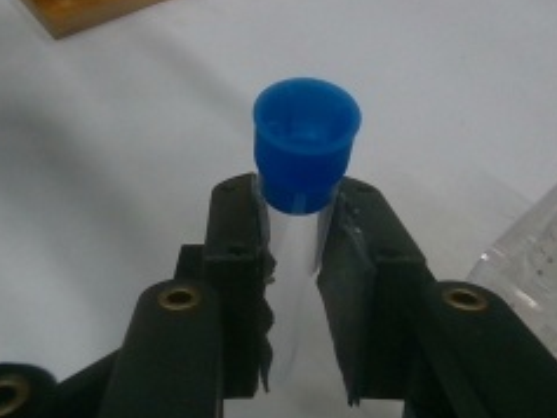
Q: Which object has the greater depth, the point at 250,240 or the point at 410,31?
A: point at 410,31
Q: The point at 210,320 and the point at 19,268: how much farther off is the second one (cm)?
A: 14.8
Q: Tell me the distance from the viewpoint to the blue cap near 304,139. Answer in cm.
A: 6.9
